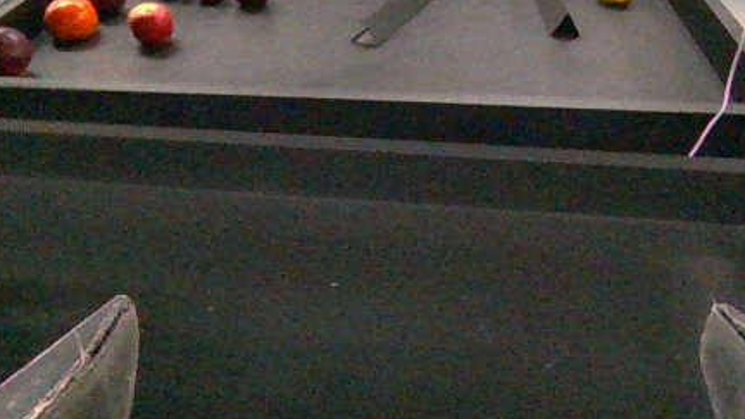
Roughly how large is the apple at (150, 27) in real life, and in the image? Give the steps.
Actual size ≈ 7.9 cm
Endpoints: (150, 2), (150, 49)
Size in pixels = 49 - 2 = 47 px
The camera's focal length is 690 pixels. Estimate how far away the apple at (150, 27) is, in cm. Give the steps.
Depth = focal length · actual size / size in pixels = 690 · 7.9 / 47 = 116.0 cm
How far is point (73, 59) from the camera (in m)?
1.140
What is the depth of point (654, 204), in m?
0.761
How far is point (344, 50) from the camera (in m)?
1.147
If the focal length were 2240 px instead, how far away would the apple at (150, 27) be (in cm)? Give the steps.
Depth = focal length · actual size / size in pixels = 2240 · 7.9 / 47 = 376.5 cm
